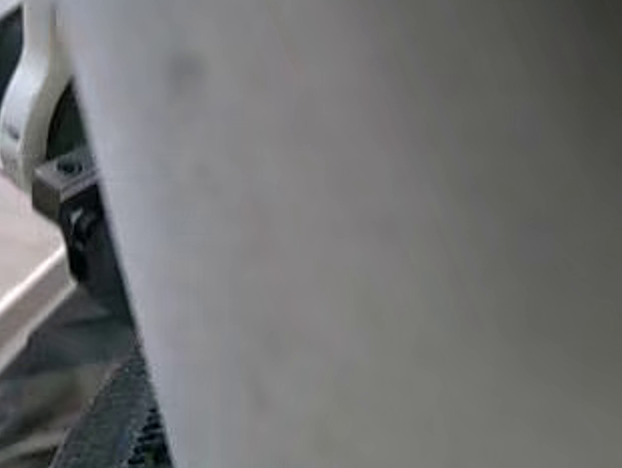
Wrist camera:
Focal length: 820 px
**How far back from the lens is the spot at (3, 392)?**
That's 20.6 cm.

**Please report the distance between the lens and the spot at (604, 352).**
Roughly 4.8 cm.

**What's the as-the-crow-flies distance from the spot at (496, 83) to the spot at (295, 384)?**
I'd say 2.5 cm.

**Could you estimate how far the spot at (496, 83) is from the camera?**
The depth is 4.1 cm.

